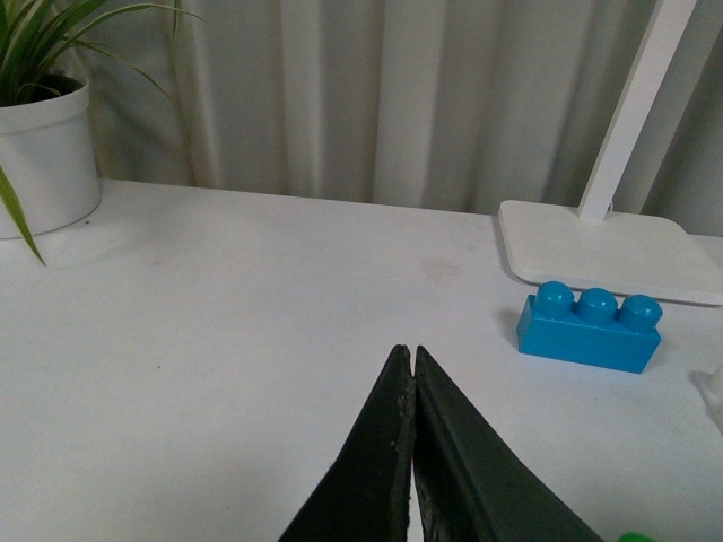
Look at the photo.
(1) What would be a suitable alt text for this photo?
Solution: A dark gripper reaches over a white table with a toy brick, a potted plant and a pale curtain behind.
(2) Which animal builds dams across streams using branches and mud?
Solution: The beaver
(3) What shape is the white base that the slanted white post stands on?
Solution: It is a flat rectangle with rounded corners.
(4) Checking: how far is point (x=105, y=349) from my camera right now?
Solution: 0.361 m
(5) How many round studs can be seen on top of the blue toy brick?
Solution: Three studs can be seen on top of it.
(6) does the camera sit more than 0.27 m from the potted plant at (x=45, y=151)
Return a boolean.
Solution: True
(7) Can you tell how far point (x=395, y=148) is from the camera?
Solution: 0.622 m
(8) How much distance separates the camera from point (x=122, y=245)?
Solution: 0.489 m
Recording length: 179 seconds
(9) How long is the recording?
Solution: 179 seconds
